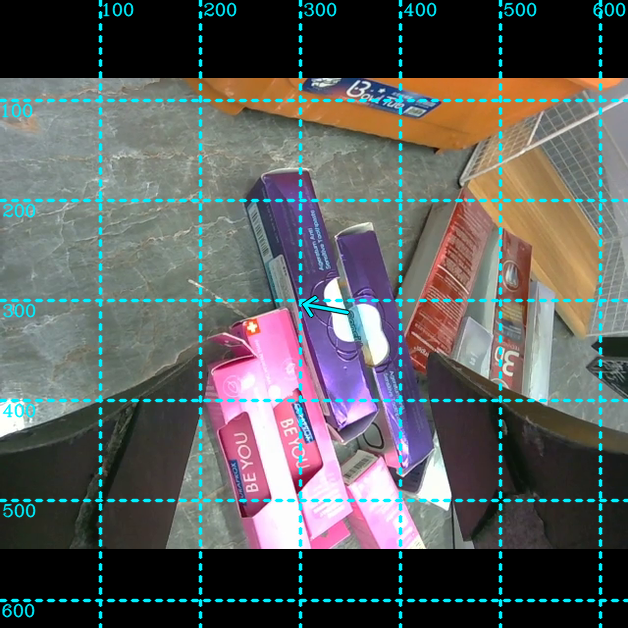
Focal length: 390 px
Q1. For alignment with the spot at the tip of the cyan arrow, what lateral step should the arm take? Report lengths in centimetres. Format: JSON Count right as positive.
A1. {"right_cm": -0.9}

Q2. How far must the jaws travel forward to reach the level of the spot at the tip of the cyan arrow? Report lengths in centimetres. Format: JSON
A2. {"value_cm": 9.5}

